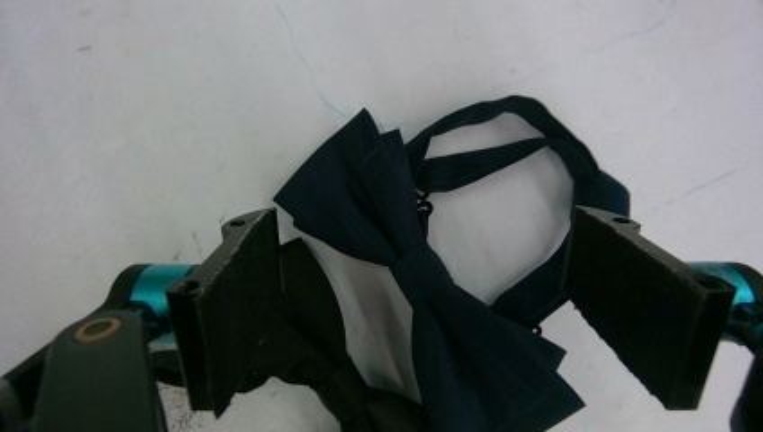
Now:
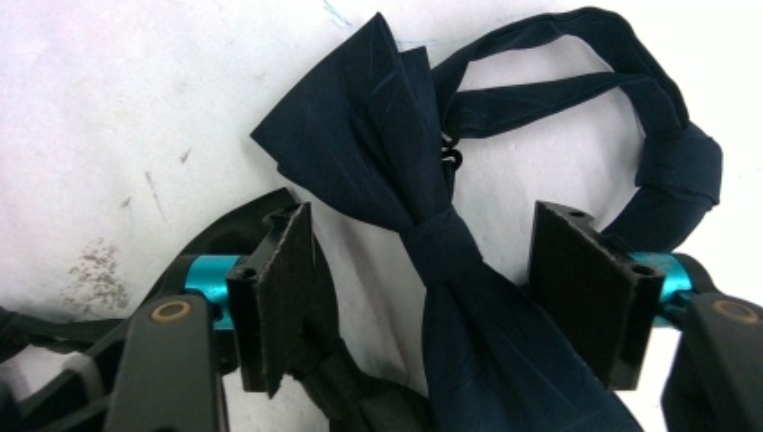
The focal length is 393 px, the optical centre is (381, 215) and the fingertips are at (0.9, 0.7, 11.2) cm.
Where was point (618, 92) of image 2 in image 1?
[549, 152]
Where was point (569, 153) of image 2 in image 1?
[518, 200]
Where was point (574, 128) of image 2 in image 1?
[519, 180]
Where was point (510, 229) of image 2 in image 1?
[477, 260]
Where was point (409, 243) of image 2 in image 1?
[396, 273]
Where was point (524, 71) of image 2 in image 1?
[476, 140]
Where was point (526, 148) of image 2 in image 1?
[484, 197]
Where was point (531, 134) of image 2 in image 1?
[486, 186]
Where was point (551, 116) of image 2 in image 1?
[497, 172]
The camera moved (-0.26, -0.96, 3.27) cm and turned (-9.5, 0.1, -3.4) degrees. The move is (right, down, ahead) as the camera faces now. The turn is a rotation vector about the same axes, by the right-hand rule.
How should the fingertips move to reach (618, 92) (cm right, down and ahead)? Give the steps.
Same point in image 1: (549, 152)
Lens distortion: small
Without the rotation = (549, 152) rotated by (9.5, -0.1, 3.4) degrees = (560, 93)
Disparity in x = 560 − 618 = -58 px
Pixels from centre = 560 − 381 = 179 px
Depth = (focal length × move right − pixels from centre × move ahead) / disparity = (393 × (-0.26) − 179 × 3.27) / (-58) = (-102.18 − 585.33) / (-58) = -687.51 / (-58) = 11.9 cm
Right of the camera = (x − centre x) × depth / focal length = (618 − 381) × 11.9 / 393 = 7.2 cm
Down from the camera = (y − centre y) × depth / focal length = (92 − 215) × 11.9 / 393 = -3.7 cm
Offset = (right, down, depth) − fingertips = (7.2, -3.7, 11.9) − (0.9, 0.7, 11.2) = (6.3, -4.4, 0.7) cm
Between the fingers? no
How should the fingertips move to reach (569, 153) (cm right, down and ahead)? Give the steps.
Same point in image 1: (518, 200)
Lens distortion: small
Without the rotation = (518, 200) rotated by (9.5, -0.1, 3.4) degrees = (522, 142)
Disparity in x = 522 − 569 = -47 px
Pixels from centre = 522 − 381 = 141 px
Depth = (focal length × move right − pixels from centre × move ahead) / disparity = (393 × (-0.26) − 141 × 3.27) / (-47) = (-102.18 − 461.07) / (-47) = -563.25 / (-47) = 12.0 cm
Right of the camera = (x − centre x) × depth / focal length = (569 − 381) × 12.0 / 393 = 5.7 cm
Down from the camera = (y − centre y) × depth / focal length = (153 − 215) × 12.0 / 393 = -1.9 cm
Offset = (right, down, depth) − fingertips = (5.7, -1.9, 12.0) − (0.9, 0.7, 11.2) = (4.8, -2.6, 0.8) cm
Between the fingers? no
